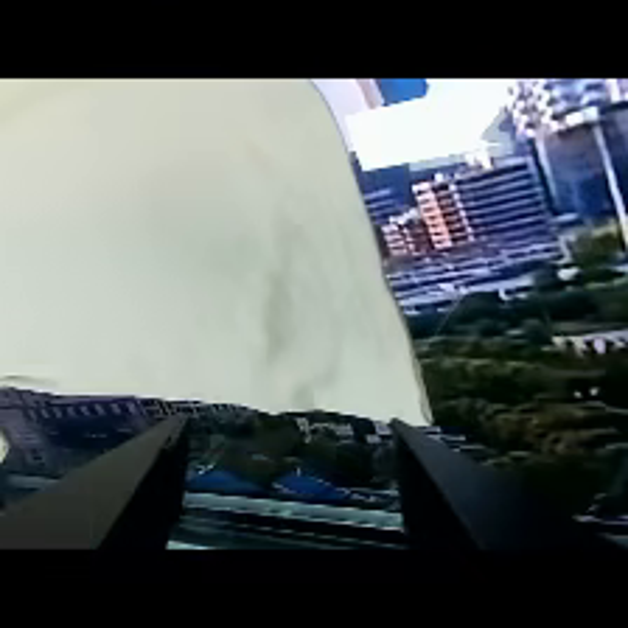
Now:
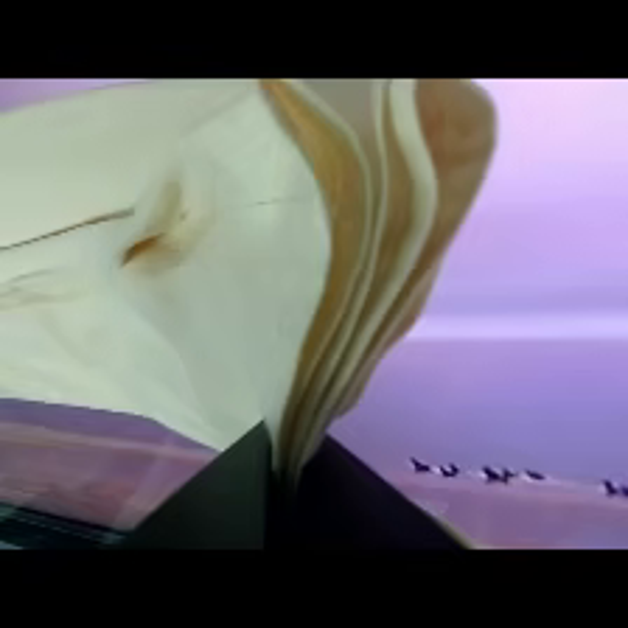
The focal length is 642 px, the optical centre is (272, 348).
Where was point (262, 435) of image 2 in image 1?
on the gripper
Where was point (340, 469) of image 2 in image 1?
on the gripper
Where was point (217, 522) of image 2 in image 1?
on the gripper
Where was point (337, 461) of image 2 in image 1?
on the gripper
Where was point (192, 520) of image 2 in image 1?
on the gripper
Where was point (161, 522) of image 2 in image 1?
on the gripper
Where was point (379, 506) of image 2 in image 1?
on the gripper
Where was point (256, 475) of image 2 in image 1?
on the gripper
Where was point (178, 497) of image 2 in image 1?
on the gripper
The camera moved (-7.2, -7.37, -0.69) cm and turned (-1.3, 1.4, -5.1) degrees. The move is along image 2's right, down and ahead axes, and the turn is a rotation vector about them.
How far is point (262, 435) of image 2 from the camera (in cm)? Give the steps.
Match in image 1: it moves with the camera, so can't triangulate
Estimated depth ≈ 14.8 cm
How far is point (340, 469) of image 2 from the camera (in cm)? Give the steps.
Match in image 1: it moves with the camera, so can't triangulate
Estimated depth ≈ 13.0 cm
